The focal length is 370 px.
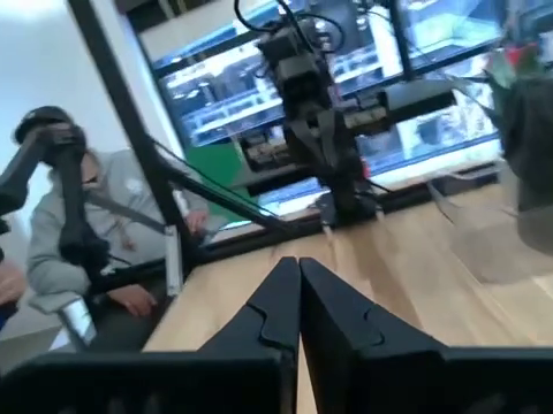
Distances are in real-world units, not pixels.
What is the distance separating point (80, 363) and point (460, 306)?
1.544 ft

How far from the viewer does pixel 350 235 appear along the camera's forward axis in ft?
2.34

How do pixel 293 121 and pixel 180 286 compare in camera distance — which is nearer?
pixel 293 121

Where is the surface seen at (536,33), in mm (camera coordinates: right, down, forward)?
(1266, -846, 1846)

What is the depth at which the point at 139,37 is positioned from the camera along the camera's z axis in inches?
125.17

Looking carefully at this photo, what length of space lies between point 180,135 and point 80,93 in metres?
0.98

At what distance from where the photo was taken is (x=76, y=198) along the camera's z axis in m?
0.84

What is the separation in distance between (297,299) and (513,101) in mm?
490

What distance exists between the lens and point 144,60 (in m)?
3.24

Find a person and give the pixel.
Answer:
(48, 238)

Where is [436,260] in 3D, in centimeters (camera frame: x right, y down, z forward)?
(22.6, 7.6, 53.6)

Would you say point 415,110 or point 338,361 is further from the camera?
point 415,110

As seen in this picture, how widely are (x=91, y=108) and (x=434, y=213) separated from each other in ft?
8.67

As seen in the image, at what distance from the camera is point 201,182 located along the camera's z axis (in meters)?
0.80

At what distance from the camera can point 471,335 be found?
0.39 m

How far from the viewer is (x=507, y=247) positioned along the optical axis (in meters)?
0.44

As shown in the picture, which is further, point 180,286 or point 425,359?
point 180,286

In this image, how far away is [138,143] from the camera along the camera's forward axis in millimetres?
745
